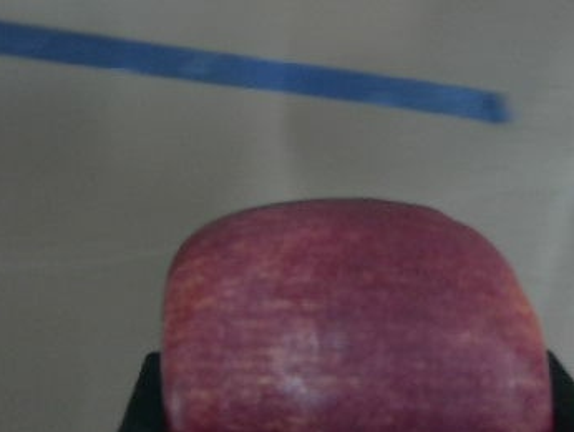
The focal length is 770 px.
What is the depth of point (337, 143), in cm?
25.1
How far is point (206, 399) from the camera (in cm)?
13.0
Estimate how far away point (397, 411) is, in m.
0.128
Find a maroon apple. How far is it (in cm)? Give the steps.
Position in the image: (355, 354)
Edges: (163, 352), (544, 352)
Span in the image = 544 - 163 = 381 px
Actual span ≈ 6.9 cm
Distance from the camera = focal length · actual span / span in the image = 770 · 6.9 / 381 = 13.9 cm
